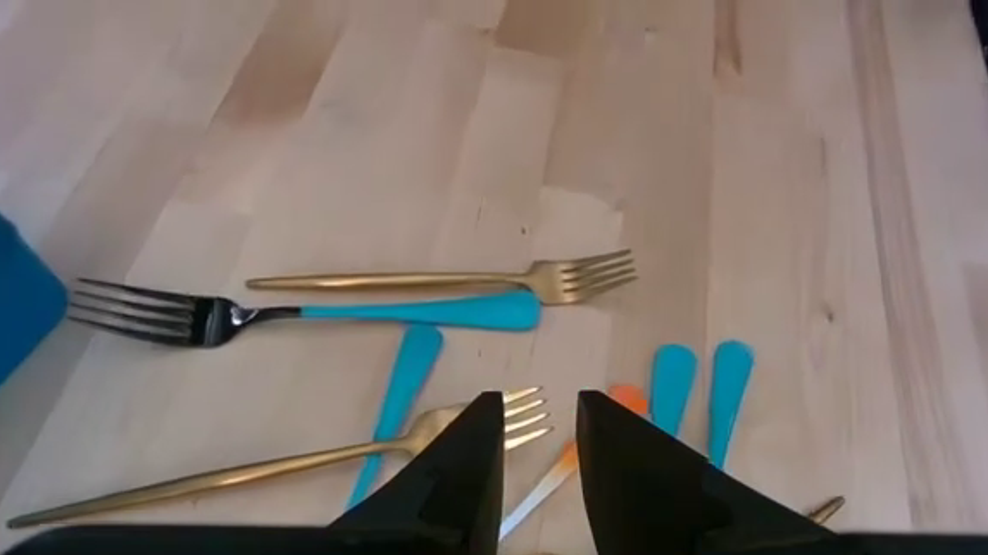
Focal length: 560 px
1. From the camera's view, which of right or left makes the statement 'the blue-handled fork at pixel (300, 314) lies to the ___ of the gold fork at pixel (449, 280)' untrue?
right
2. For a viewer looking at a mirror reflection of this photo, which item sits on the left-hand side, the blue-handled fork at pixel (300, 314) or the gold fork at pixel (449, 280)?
the gold fork
